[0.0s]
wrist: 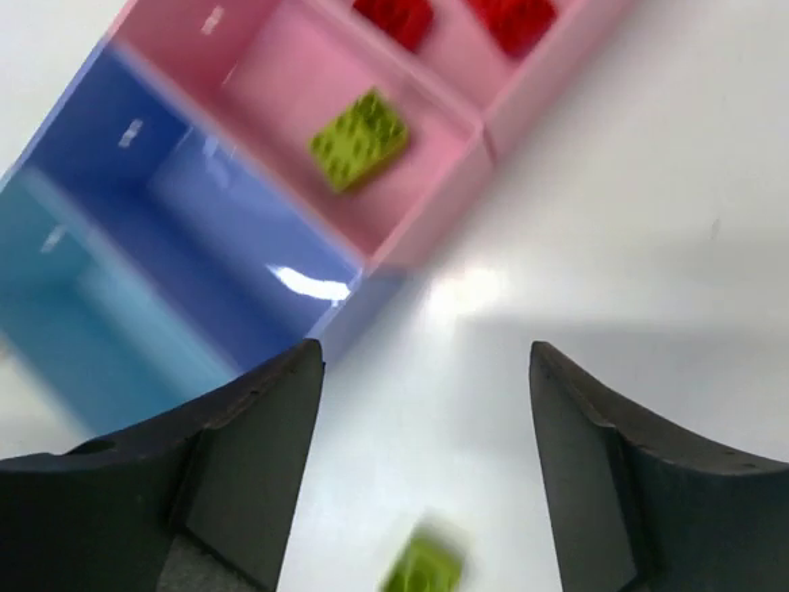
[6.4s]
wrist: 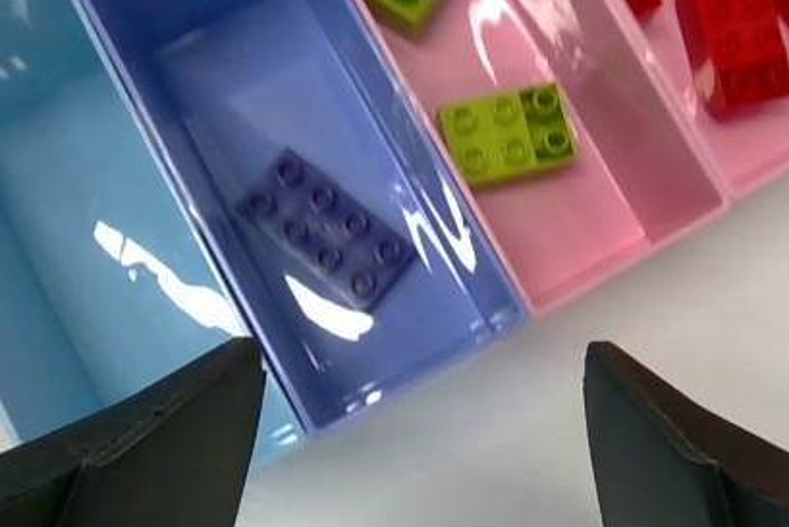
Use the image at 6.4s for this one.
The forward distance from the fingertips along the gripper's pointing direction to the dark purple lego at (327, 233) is 11 cm.
